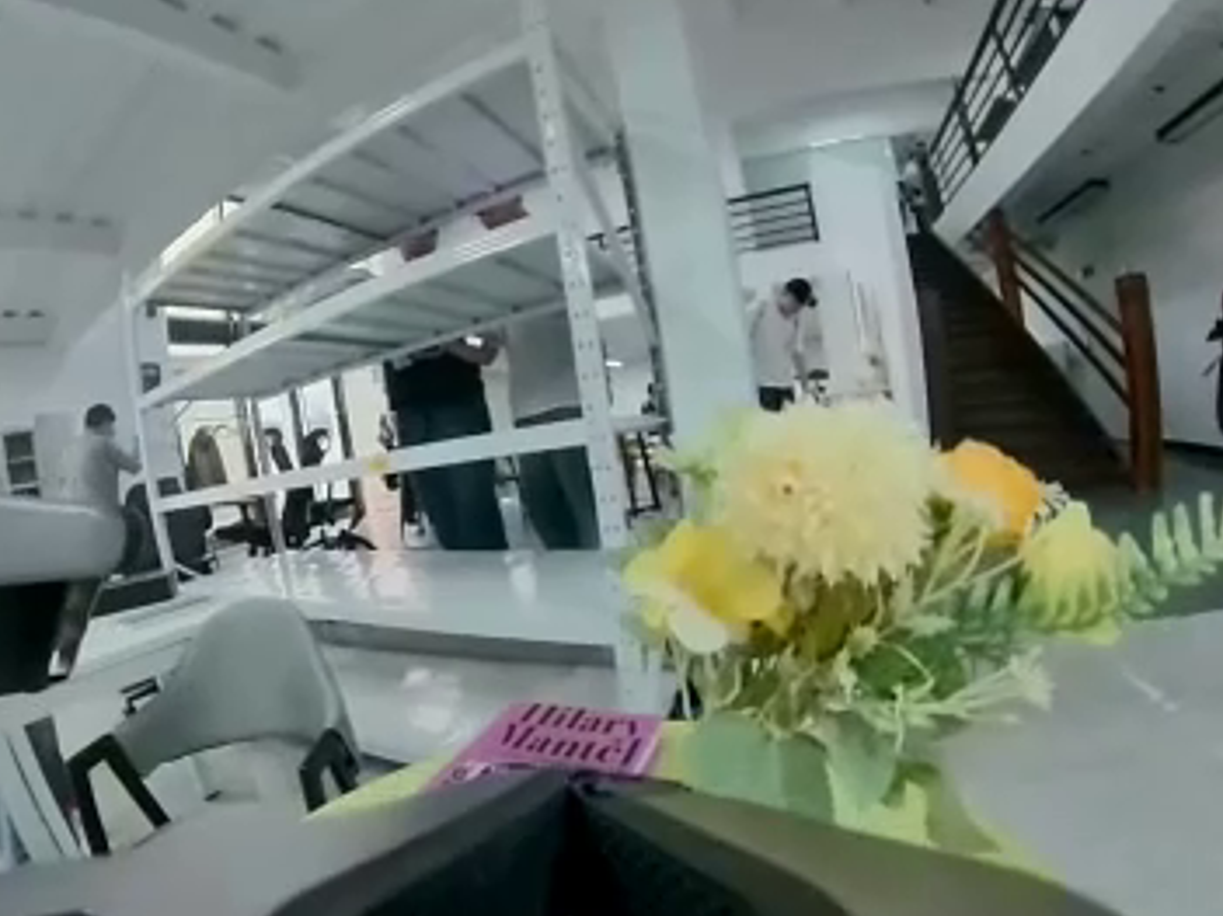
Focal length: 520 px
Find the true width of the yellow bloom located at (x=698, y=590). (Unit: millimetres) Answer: 39
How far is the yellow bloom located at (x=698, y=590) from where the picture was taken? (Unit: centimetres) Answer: 15.5
